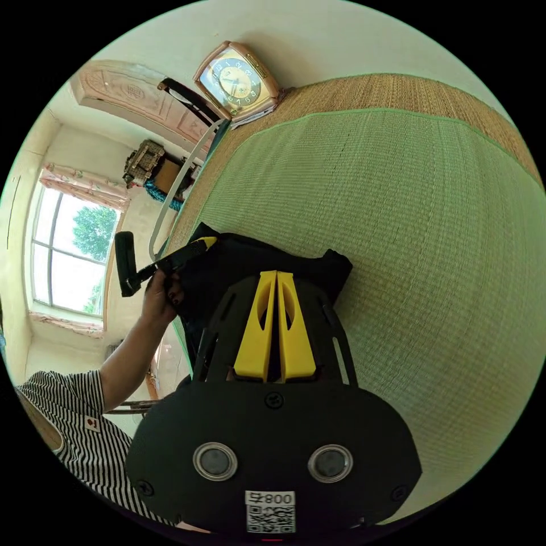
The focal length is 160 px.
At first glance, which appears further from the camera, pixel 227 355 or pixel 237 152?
pixel 237 152

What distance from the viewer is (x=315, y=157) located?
0.852ft

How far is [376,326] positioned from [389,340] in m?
0.024

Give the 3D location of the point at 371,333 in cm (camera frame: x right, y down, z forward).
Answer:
(11.0, 6.5, 16.4)

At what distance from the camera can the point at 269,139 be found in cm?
36.9

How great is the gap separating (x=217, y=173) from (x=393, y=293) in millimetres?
679

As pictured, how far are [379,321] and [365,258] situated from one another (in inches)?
3.12

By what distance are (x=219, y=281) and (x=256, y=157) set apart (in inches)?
14.35

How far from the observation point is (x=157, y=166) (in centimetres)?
137.3

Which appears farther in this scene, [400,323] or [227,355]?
[400,323]

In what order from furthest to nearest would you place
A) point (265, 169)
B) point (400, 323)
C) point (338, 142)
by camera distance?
point (265, 169) > point (338, 142) > point (400, 323)

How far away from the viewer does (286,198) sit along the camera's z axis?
28.3cm

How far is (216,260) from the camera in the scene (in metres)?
0.312

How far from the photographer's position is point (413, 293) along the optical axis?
14.2 cm

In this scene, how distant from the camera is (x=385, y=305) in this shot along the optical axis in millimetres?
160

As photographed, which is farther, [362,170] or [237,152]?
[237,152]

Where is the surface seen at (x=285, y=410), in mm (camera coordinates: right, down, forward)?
(3, 43, 42)

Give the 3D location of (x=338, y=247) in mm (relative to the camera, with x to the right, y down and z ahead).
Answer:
(83, -42, 210)

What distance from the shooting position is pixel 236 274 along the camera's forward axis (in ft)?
0.925

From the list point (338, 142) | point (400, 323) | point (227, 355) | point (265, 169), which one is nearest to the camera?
point (227, 355)

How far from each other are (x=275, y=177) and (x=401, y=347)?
1.236ft

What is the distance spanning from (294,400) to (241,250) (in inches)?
10.65

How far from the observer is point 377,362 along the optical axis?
150 mm
